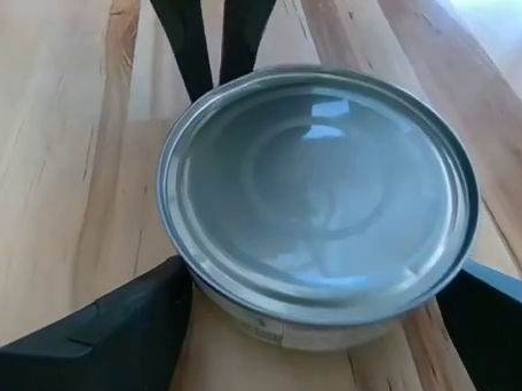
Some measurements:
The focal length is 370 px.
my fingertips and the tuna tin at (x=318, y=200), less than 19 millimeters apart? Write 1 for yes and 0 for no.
0
